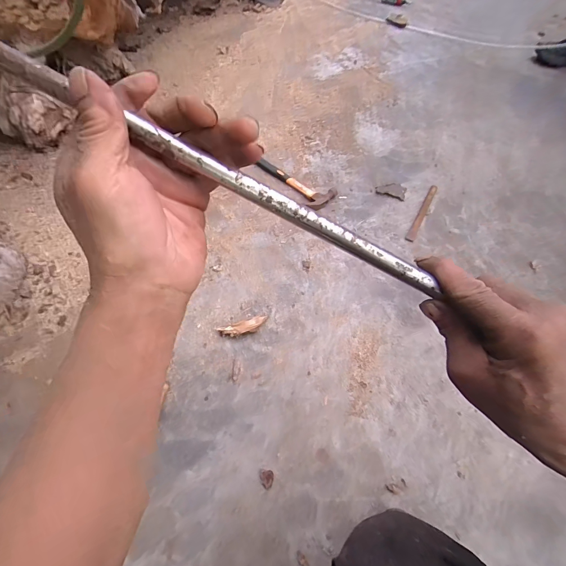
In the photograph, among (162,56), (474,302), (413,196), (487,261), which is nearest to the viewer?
(474,302)

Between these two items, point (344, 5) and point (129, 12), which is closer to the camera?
point (129, 12)

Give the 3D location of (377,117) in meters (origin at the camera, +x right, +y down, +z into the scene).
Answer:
(0.352, -0.616, 1.229)

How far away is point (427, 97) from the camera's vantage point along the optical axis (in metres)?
1.324

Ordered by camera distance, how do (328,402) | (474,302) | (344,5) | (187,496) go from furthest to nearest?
(344,5), (328,402), (187,496), (474,302)

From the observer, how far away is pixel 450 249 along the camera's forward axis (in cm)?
96.3

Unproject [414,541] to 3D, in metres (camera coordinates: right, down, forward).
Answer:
(0.120, 0.235, 0.300)

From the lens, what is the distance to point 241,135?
0.205 meters

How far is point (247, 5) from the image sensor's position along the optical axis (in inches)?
63.77

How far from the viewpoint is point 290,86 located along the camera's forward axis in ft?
4.313

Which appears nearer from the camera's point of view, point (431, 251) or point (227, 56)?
point (431, 251)

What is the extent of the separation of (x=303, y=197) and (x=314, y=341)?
467 mm

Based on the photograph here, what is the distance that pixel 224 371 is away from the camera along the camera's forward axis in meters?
0.750

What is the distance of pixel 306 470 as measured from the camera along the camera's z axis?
654 mm

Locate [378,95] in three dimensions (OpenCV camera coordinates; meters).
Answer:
(0.374, -0.737, 1.294)

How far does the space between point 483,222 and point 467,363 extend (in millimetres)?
954

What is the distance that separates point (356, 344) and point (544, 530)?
0.464 metres

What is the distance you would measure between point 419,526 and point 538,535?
48.0 centimetres

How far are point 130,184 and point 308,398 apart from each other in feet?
2.123

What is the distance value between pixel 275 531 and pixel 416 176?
1.032 meters

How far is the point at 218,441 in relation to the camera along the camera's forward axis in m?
0.680

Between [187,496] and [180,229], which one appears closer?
[180,229]

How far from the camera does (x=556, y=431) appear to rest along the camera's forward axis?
0.205 m
